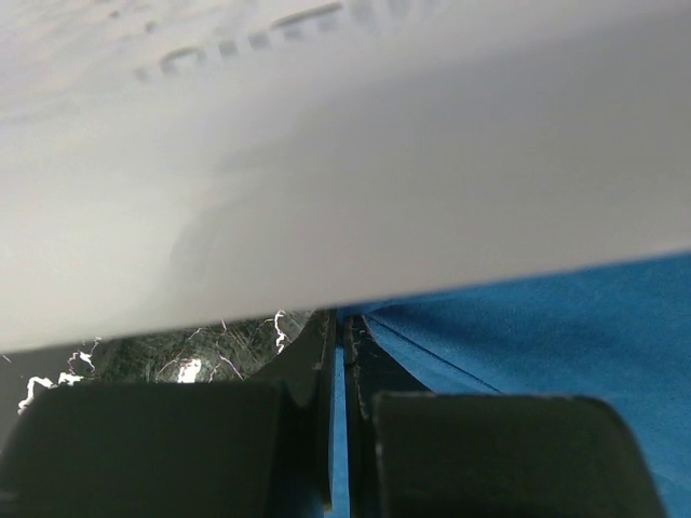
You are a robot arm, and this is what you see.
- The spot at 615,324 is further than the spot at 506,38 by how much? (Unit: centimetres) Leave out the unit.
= 4.1
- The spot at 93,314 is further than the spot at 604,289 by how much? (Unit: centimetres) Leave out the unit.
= 2.8
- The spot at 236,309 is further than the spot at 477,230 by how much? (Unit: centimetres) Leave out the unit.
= 2.7
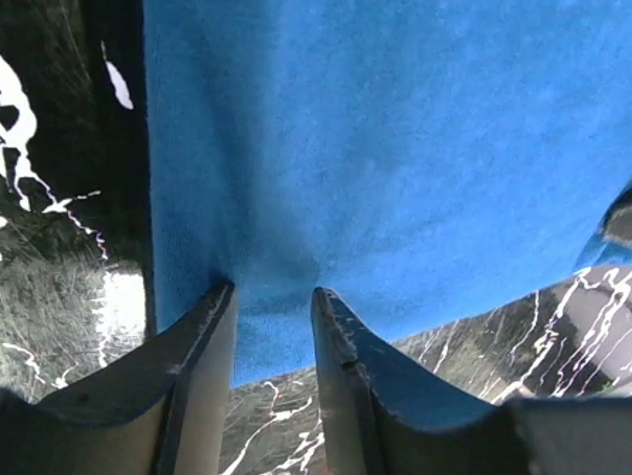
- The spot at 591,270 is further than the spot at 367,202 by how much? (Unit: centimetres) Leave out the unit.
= 12.0
